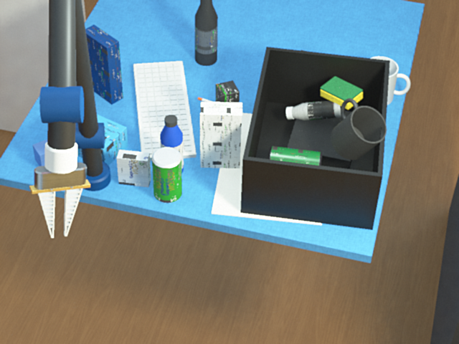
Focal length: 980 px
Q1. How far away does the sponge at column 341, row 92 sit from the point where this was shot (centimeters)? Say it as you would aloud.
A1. Two hundred thirty-two centimetres

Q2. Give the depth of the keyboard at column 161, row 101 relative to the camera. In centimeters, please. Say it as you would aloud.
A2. Two hundred forty-six centimetres

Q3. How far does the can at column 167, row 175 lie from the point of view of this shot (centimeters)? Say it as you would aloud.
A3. Two hundred sixteen centimetres

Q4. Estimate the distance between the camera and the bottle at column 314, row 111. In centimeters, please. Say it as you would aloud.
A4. Two hundred thirty-five centimetres

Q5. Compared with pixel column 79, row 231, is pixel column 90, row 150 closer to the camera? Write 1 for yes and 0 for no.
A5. 1

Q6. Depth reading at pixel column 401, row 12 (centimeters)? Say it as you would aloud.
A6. Two hundred seventy-eight centimetres

